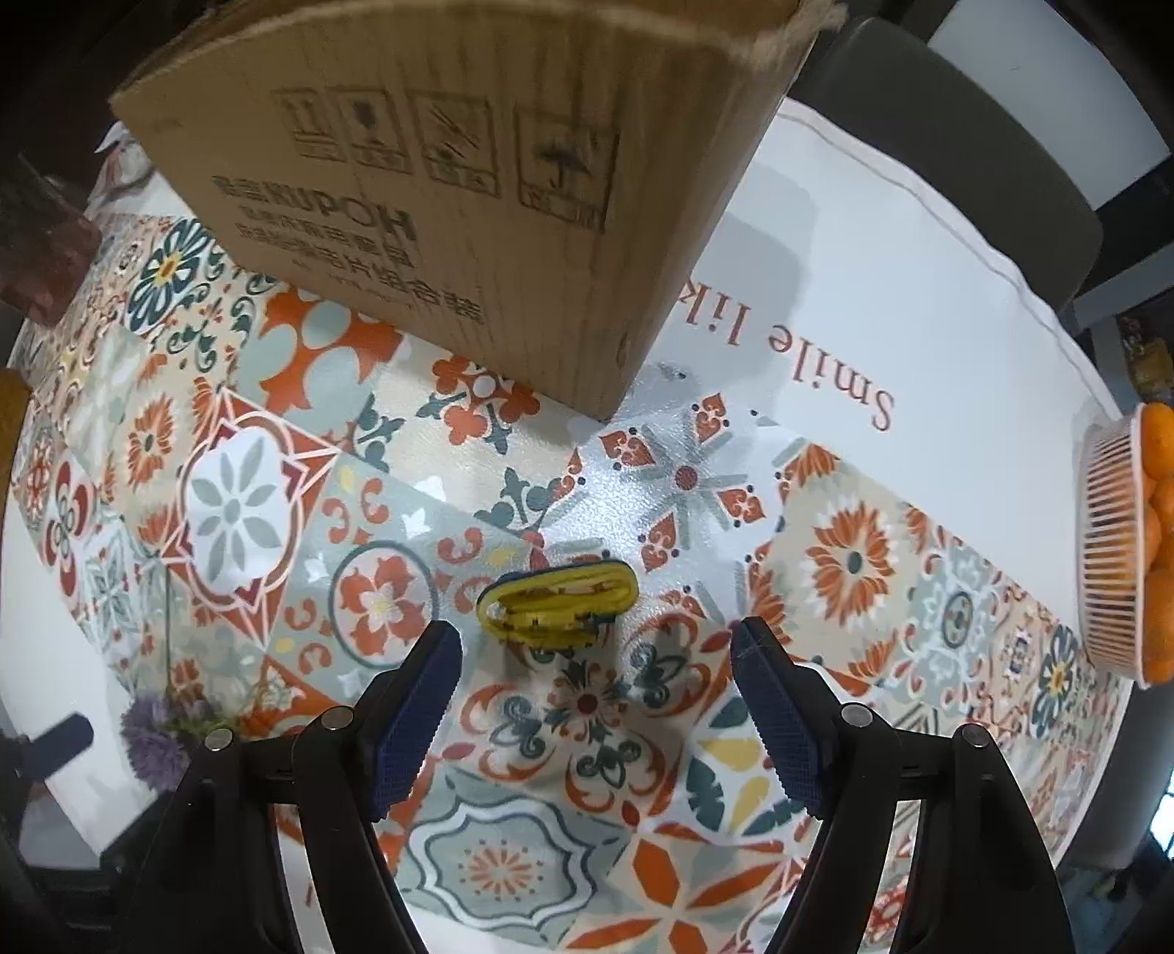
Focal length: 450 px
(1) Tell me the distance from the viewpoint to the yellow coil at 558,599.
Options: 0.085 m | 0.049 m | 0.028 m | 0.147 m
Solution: 0.147 m
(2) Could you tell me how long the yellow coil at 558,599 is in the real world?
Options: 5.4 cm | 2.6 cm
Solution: 5.4 cm
